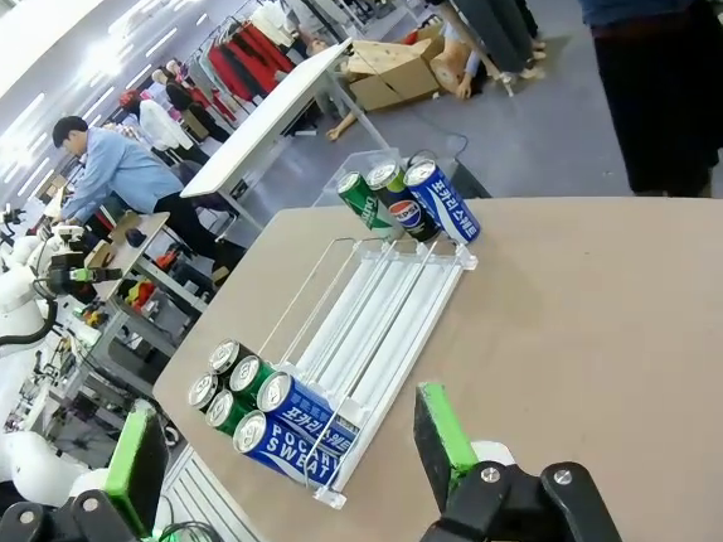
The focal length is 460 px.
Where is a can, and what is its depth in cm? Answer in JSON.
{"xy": [433, 189], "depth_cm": 59.8}
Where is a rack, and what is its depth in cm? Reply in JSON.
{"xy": [374, 296], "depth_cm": 71.1}
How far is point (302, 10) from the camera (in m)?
3.888
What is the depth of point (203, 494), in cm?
92.2
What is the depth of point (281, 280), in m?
0.964
